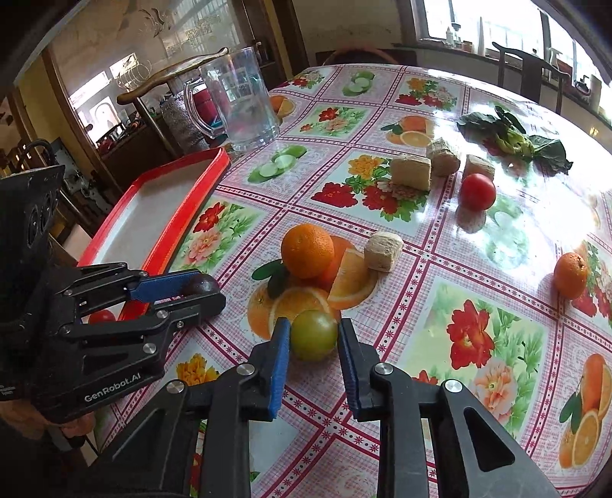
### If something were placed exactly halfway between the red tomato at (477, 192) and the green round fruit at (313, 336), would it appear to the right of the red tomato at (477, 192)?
No.

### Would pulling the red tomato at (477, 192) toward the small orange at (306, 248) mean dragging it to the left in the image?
Yes.

